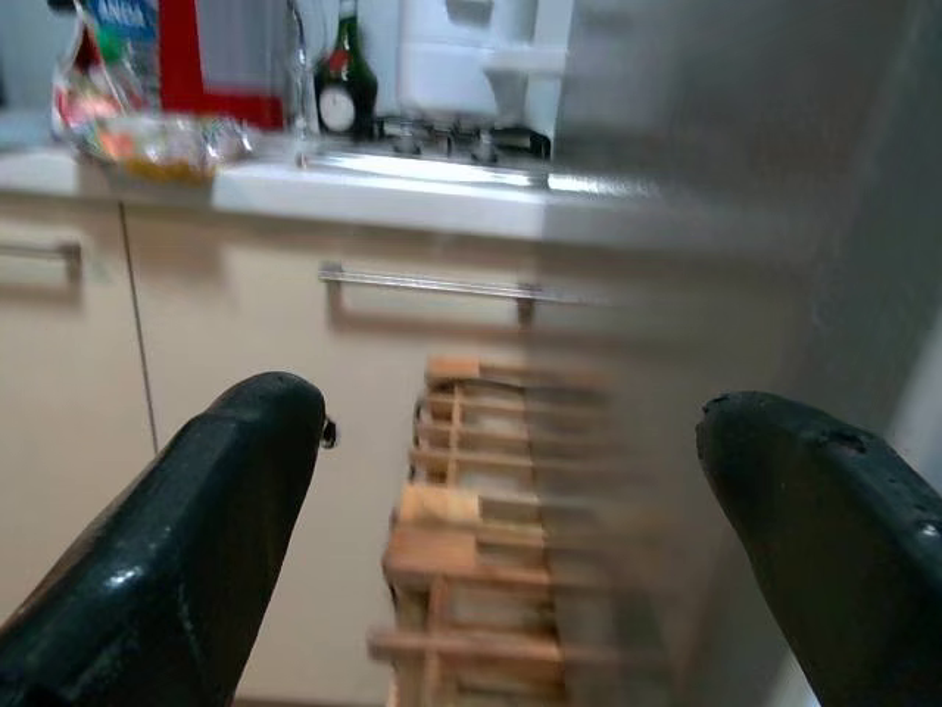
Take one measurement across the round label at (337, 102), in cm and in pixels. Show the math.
Real span ≈ 6.4 cm
Edge pixels: (337, 87), (337, 131)
Span in pixels = 131 - 87 = 44 px
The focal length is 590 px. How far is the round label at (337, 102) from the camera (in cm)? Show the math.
Depth = focal length × real span / span in pixels = 590 × 6.4 / 44 = 85.8 cm
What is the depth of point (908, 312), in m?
0.109
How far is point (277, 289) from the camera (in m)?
0.572
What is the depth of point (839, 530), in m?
0.069
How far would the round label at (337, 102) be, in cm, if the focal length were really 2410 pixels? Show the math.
Depth = focal length × real span / span in pixels = 2410 × 6.4 / 44 = 350.5 cm
